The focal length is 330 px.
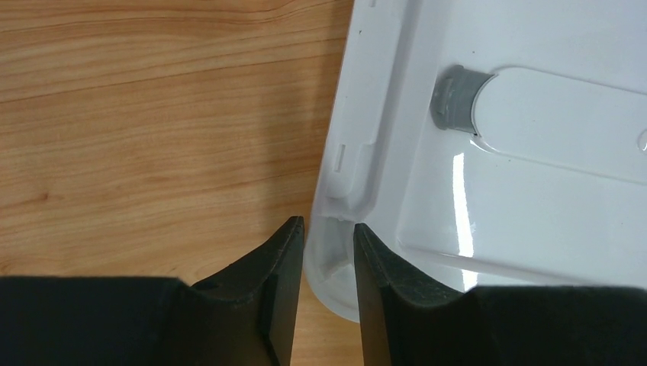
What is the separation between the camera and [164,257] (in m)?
0.17

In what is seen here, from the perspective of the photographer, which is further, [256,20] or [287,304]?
[256,20]

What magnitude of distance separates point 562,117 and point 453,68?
0.06 meters

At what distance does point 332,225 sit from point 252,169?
0.05 metres

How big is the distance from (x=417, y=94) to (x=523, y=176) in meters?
0.07

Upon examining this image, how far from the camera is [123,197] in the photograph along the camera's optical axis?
0.16 meters

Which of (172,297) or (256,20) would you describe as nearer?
(172,297)

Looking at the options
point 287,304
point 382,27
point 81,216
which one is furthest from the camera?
point 81,216

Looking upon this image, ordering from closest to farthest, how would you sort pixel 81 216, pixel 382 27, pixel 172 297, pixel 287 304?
pixel 172 297
pixel 287 304
pixel 382 27
pixel 81 216

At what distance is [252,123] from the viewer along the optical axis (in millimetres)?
154

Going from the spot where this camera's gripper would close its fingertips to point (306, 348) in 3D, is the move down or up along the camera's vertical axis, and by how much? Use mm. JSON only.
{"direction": "down", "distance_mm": 69}

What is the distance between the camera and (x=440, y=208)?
161 millimetres

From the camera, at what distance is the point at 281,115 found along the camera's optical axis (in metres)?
0.15

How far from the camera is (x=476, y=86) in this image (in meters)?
0.15

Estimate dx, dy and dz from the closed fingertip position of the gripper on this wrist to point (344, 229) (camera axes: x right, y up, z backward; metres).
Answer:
(0.008, -0.002, -0.008)

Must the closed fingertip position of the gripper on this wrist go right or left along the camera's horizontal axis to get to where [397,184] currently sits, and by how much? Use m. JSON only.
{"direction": "right", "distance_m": 0.034}

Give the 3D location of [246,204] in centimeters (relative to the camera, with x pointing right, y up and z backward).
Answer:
(-4.0, -0.9, -16.1)

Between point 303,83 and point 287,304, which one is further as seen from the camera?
point 303,83

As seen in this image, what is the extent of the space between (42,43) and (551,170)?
0.24 meters

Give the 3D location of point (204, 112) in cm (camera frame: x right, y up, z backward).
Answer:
(-5.8, 3.4, -15.3)

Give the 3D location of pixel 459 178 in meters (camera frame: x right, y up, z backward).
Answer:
(0.063, 0.004, -0.158)

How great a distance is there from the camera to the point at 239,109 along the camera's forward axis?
0.15 m

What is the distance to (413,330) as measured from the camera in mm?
49

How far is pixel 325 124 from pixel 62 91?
12.3 cm

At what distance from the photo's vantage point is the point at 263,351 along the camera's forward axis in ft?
0.21

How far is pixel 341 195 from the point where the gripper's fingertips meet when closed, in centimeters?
1.6

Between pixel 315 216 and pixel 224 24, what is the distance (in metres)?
0.10
